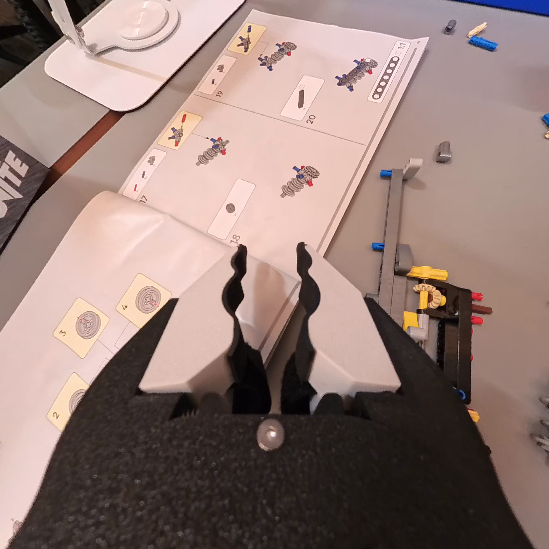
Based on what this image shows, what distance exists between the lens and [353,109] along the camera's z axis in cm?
20.8

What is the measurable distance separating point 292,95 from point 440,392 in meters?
0.260

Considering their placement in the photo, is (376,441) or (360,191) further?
(360,191)

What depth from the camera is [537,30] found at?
0.214 meters

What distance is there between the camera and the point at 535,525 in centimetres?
12.1

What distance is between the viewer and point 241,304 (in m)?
0.157

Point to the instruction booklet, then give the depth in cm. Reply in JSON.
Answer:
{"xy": [267, 143], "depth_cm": 20.7}

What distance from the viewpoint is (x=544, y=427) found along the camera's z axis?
13.3cm

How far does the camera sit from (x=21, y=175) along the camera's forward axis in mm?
207

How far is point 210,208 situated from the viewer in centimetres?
19.3

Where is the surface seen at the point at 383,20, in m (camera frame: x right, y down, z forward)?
(0.114, -0.265, 0.241)

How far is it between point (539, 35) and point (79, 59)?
47.9 cm

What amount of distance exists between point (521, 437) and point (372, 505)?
164 millimetres

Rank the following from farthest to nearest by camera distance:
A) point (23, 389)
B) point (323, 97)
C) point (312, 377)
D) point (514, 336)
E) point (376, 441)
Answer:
point (323, 97)
point (23, 389)
point (514, 336)
point (312, 377)
point (376, 441)

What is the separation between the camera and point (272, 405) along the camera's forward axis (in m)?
0.152

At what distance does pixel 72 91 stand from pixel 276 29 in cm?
23.9

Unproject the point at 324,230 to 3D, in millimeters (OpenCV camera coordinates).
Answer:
(38, -34, 178)

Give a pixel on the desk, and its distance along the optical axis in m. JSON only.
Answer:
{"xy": [475, 208], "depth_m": 0.174}

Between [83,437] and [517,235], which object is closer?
[83,437]
